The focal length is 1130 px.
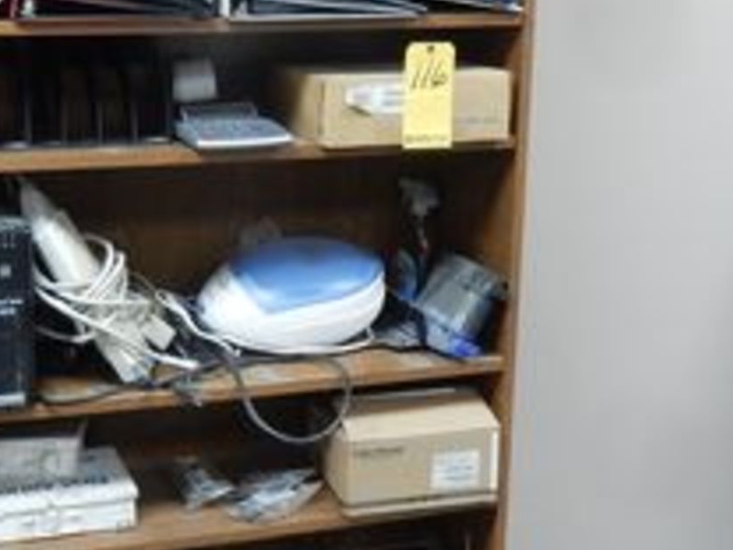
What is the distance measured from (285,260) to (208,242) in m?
0.19

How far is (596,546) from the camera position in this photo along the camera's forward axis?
2371 mm

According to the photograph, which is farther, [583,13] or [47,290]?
[583,13]

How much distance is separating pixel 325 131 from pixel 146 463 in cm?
70

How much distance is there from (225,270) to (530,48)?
571 millimetres

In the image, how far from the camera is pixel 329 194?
76.4 inches

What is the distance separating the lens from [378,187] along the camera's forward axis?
1.97m

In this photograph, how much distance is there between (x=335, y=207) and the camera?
195 centimetres

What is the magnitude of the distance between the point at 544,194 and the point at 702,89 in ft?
1.24

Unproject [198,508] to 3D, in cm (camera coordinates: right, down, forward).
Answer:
(-26, 37, 177)

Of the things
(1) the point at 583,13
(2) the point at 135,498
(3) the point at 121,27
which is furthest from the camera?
(1) the point at 583,13

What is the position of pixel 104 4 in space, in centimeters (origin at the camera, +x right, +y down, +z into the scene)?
(-34, -36, 144)

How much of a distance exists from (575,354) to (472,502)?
50 cm

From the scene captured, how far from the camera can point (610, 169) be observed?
2.16m

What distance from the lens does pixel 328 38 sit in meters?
1.86

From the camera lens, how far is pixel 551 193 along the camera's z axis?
212 cm

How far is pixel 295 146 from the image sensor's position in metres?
1.59

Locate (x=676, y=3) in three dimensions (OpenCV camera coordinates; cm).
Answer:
(56, -50, 213)

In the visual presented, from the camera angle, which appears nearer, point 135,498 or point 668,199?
point 135,498

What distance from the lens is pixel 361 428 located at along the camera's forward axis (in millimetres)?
1753

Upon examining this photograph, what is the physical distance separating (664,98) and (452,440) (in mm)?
815

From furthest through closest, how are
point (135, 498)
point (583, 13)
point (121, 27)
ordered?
point (583, 13) > point (135, 498) > point (121, 27)
